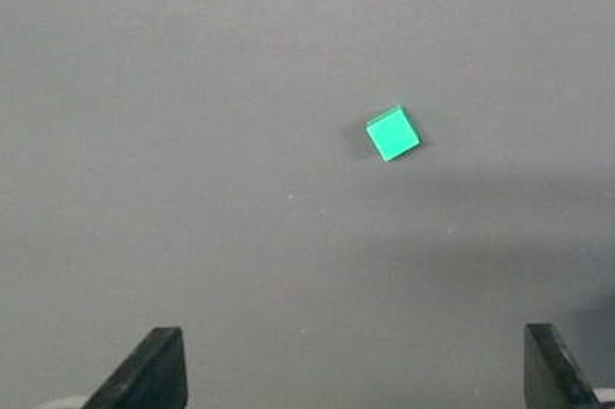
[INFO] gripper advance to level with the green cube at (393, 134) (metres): 0.363
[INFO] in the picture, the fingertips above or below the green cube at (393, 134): below
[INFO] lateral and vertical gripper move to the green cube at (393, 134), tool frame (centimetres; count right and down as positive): (+1.0, -4.0)
